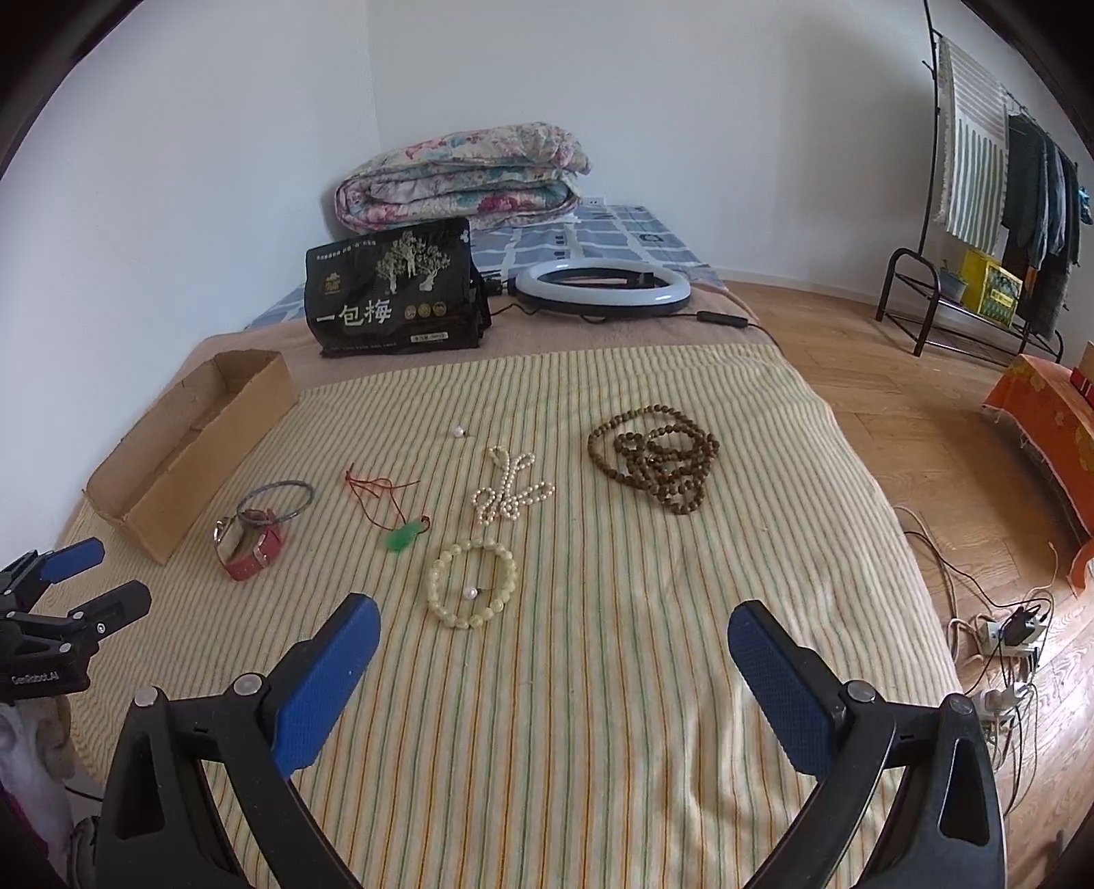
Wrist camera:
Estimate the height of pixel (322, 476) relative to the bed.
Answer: 0.0 in.
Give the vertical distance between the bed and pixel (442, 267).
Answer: 3.6 in.
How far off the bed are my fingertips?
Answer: 3.9 in.
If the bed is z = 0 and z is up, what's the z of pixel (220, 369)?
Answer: 1.8 in.
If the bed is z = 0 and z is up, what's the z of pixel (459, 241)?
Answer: 4.7 in.
